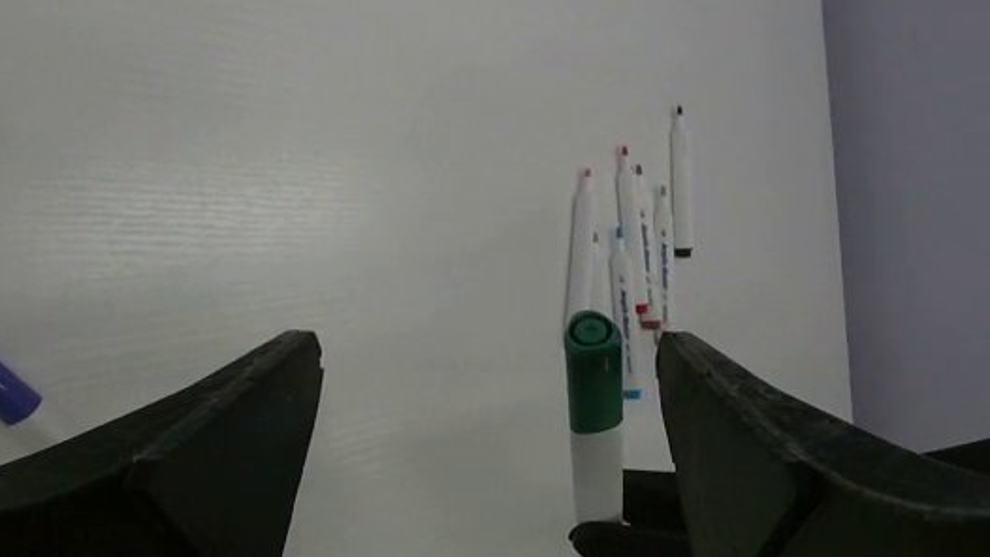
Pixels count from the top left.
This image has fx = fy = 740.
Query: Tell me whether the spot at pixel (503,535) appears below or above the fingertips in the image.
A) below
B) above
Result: A
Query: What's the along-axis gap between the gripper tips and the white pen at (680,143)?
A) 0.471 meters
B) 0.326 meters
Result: B
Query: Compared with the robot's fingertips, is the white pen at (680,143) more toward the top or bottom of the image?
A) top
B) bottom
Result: A
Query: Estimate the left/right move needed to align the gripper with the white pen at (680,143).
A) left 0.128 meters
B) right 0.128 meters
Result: B
